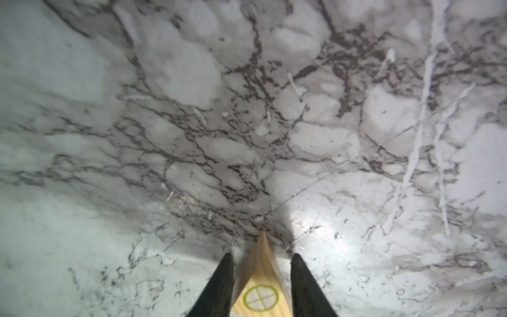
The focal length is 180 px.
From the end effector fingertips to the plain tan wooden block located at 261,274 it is 0.014 m.
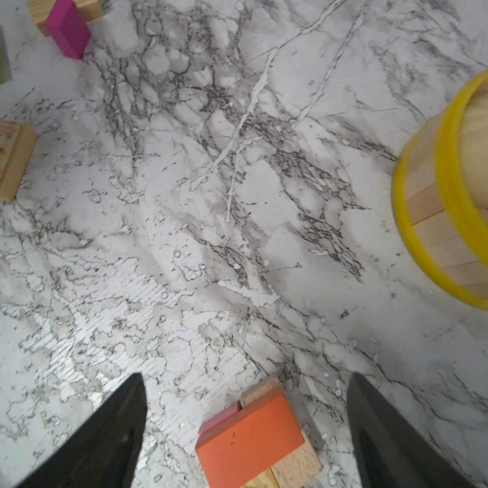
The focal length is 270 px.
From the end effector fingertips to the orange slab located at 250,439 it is 0.095 m.
